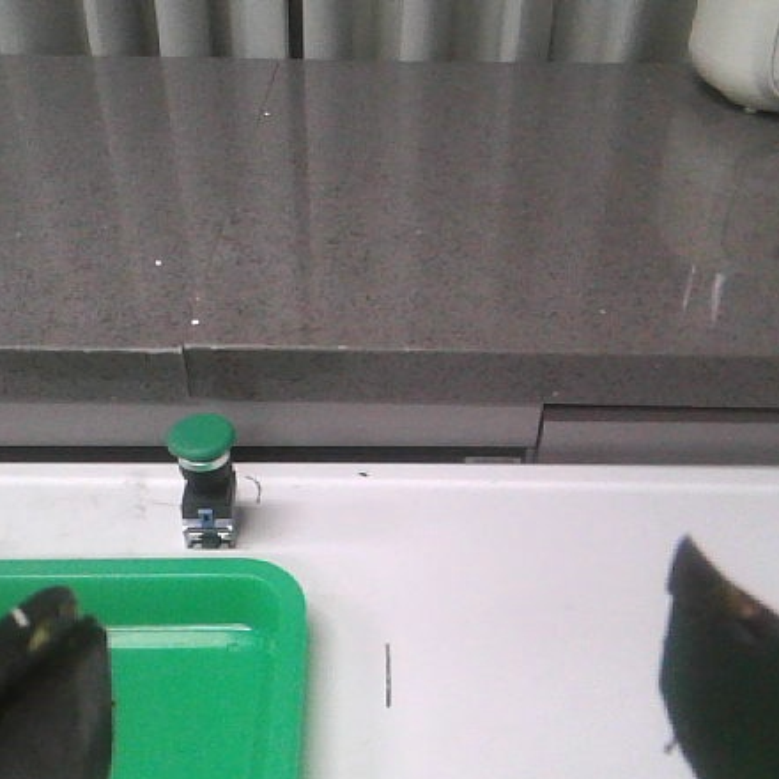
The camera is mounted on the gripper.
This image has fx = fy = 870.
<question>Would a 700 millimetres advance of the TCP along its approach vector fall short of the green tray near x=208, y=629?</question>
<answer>No.</answer>
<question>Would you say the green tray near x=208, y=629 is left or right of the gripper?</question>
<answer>Left.</answer>
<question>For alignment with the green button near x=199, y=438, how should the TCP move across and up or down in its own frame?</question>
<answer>Left: 97 millimetres, down: 119 millimetres.</answer>
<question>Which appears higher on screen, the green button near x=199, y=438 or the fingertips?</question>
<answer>The green button near x=199, y=438.</answer>
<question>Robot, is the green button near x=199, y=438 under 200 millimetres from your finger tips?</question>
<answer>No.</answer>
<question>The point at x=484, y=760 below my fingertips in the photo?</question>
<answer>Yes.</answer>
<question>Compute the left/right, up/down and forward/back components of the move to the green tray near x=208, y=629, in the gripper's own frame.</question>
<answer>Left: 88 millimetres, down: 208 millimetres, forward: 300 millimetres.</answer>
